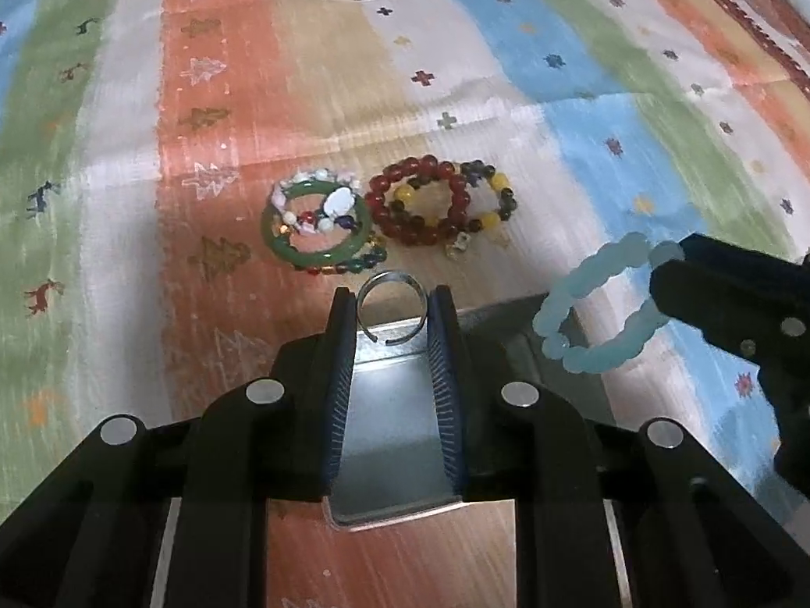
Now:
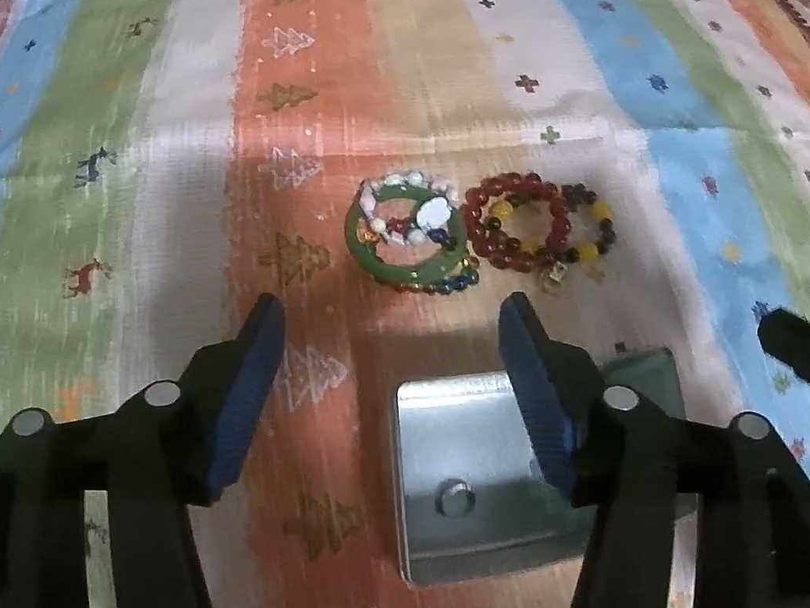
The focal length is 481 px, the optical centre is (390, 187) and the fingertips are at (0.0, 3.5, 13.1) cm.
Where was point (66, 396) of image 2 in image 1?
[34, 406]
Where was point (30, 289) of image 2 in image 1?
out of view
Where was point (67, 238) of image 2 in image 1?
[24, 265]
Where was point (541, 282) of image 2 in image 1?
[446, 252]
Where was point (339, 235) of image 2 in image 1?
[256, 232]
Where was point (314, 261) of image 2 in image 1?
[236, 257]
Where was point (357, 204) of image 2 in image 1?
[270, 203]
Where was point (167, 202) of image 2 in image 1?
[107, 222]
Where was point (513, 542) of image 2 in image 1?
[447, 495]
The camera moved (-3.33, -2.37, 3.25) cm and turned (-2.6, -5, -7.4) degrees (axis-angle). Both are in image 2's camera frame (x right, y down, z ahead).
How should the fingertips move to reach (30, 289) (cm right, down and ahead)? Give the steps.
Match in image 1: out of view, so can't triangulate
Depth by eye ≈ 24.5 cm
Right of the camera ≈ -23.6 cm
Down from the camera ≈ 6.7 cm
Offset = (right, down, depth) − fingertips = (-23.6, 6.7, 24.5) − (0.0, 3.5, 13.1) = (-23.6, 3.2, 11.4) cm
Between the fingers? no
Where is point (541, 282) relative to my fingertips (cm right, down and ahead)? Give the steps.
Match in image 1: (446, 252)
Lens distortion: too large to triangulate
Depth by eye ≈ 29.0 cm
Right of the camera ≈ 9.5 cm
Down from the camera ≈ 6.0 cm
Offset = (right, down, depth) − fingertips = (9.5, 6.0, 29.0) − (0.0, 3.5, 13.1) = (9.5, 2.5, 15.9) cm
Between the fingers? no
